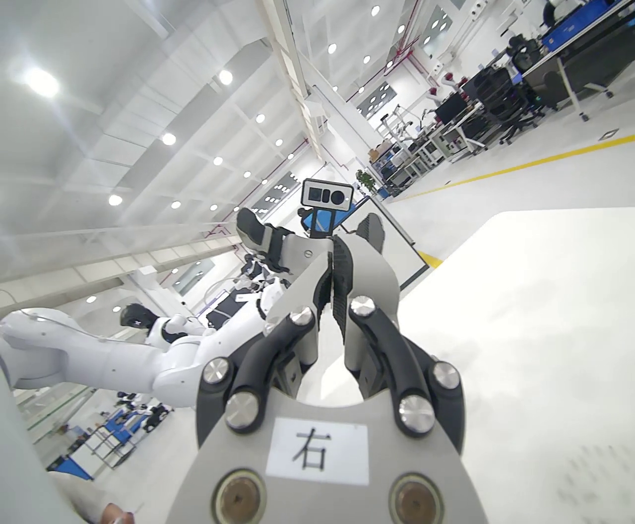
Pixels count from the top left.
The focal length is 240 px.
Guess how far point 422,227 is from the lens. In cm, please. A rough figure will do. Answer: approximately 335 centimeters
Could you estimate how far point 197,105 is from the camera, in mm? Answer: approximately 3385 millimeters
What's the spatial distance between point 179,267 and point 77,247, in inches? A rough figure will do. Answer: approximately 88 inches
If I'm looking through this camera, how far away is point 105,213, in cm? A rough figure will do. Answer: approximately 360 centimeters
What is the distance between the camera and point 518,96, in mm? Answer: approximately 3216 millimeters
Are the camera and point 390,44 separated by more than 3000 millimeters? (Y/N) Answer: Y
